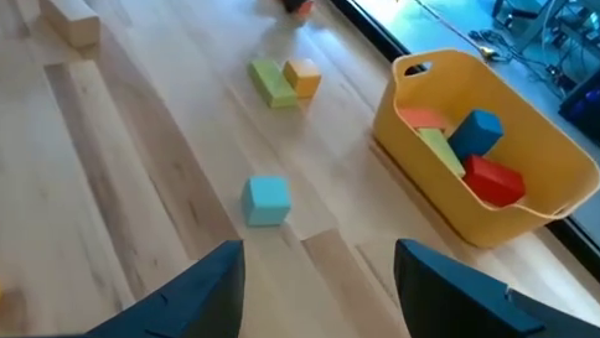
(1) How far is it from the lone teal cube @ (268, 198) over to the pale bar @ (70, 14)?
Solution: Roughly 256 mm.
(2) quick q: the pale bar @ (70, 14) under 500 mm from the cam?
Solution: Yes
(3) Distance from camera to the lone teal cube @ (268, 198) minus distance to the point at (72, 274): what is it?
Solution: By about 54 mm.
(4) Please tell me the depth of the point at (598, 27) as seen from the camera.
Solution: Close to 2844 mm.
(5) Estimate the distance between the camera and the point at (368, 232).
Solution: The point at (368, 232) sits about 355 mm away.
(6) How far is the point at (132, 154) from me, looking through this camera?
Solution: Looks like 325 mm.
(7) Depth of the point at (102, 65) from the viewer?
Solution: I'd say 377 mm.
